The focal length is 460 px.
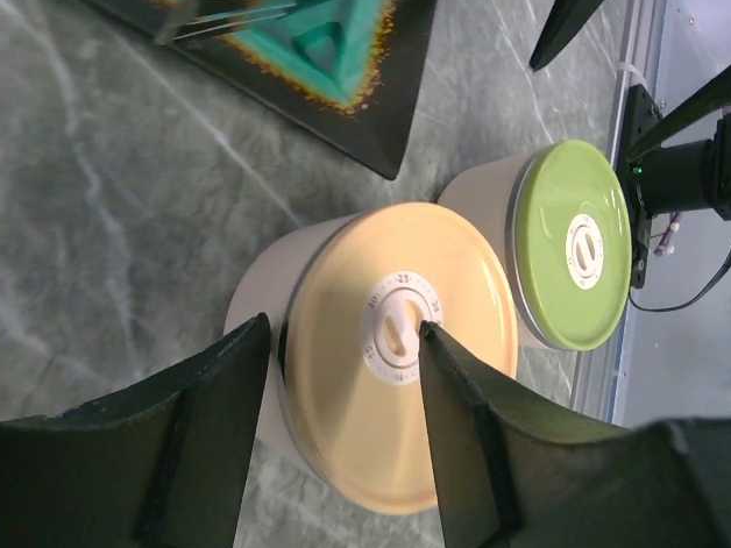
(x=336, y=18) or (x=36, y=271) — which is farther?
(x=336, y=18)

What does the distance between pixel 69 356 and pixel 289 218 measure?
10.6cm

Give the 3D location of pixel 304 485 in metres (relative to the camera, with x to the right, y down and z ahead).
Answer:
(-0.030, 0.103, 0.219)

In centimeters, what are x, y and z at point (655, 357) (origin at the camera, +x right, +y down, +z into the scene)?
(31.0, 8.9, 48.4)

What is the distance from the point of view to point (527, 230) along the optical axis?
0.694 feet

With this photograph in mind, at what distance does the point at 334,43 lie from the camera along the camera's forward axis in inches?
8.71

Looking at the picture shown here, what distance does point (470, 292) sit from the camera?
18.6 cm

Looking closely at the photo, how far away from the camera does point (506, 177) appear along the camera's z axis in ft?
0.779

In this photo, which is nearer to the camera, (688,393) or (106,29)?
(106,29)

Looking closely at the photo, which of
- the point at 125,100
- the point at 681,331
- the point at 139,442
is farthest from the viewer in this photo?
the point at 681,331

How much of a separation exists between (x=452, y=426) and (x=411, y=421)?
0.074 meters

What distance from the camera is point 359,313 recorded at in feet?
0.501

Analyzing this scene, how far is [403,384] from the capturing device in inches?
6.48

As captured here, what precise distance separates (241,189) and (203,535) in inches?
5.79

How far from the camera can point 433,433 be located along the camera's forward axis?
12.0 centimetres

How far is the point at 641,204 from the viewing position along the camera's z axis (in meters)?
0.433

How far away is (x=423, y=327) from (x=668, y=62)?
0.569 m

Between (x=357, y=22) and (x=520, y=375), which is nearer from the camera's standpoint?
(x=357, y=22)

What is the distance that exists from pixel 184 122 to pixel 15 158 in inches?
2.42

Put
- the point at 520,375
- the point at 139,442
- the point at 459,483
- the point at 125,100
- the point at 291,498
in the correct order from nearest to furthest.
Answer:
the point at 139,442
the point at 459,483
the point at 125,100
the point at 291,498
the point at 520,375

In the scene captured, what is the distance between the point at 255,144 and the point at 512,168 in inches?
5.19

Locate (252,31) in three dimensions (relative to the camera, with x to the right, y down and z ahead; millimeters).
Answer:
(-49, -104, 194)

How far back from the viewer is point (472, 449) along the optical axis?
3.10 inches
